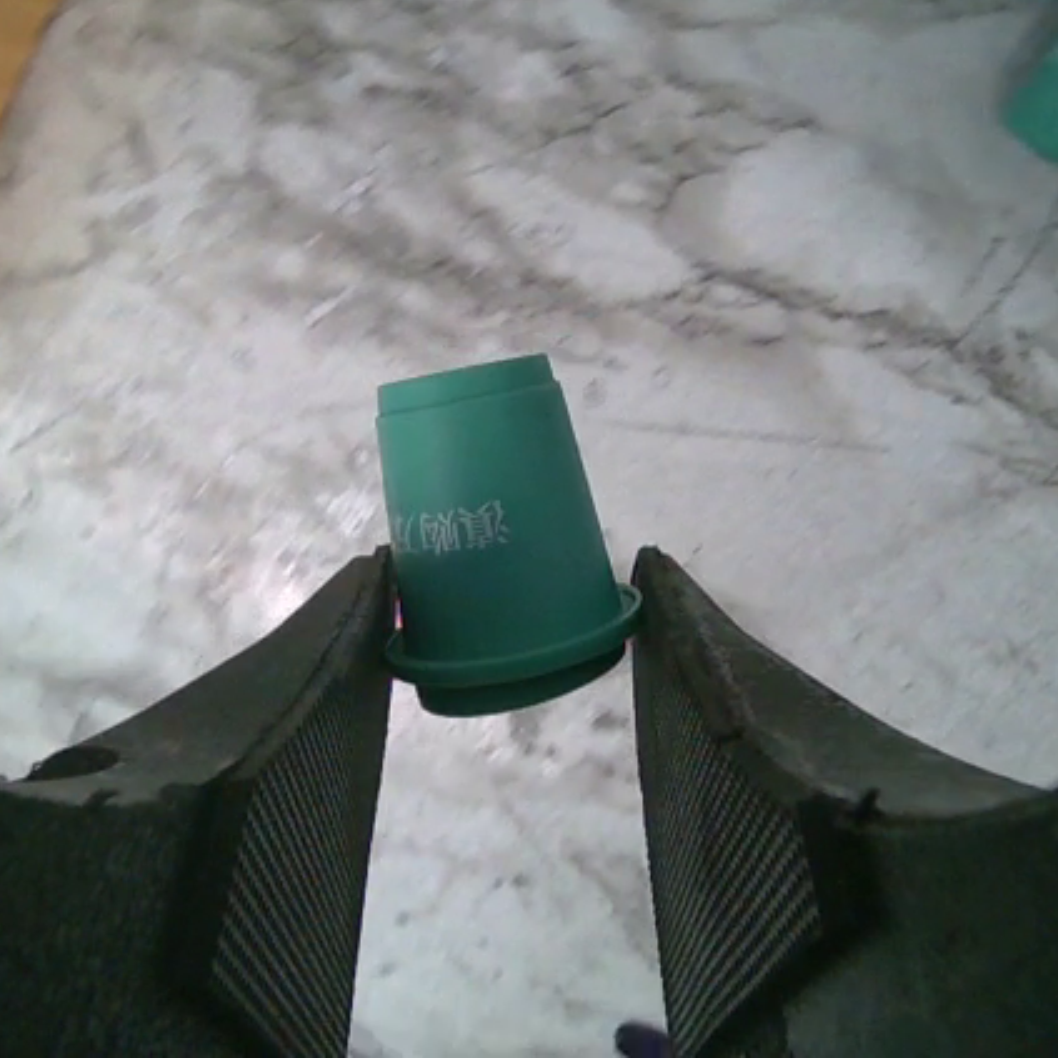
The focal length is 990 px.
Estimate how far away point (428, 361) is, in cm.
31.2
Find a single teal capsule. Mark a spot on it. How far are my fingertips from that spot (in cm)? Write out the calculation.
Where the fingertips would meet: at (490, 582), depth ≈ 14.9 cm
Single teal capsule: at (486, 521), depth ≈ 12.5 cm
Forward = object depth - fingertip depth = 12.5 - 14.9 = -2.4 cm
Right of the fingertips ≈ 0.0 cm
Down from the fingertips ≈ -1.1 cm
Distance = √(forward² + right² + down²) = √((-2.4)² + 0.0² + (-1.1)²) = 2.6 cm
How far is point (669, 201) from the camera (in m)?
0.296
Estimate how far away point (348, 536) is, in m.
0.326
